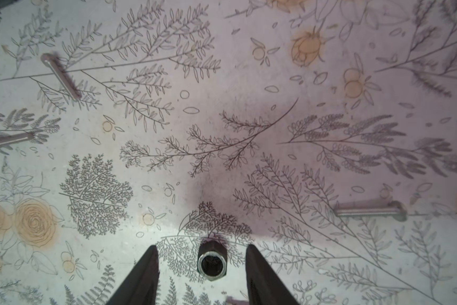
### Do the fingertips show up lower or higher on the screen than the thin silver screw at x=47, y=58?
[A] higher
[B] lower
B

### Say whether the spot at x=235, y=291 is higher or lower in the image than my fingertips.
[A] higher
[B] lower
B

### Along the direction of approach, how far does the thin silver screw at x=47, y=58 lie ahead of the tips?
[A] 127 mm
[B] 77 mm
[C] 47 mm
B

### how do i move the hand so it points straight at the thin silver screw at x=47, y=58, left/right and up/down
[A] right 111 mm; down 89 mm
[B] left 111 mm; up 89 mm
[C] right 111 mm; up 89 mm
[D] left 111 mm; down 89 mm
B

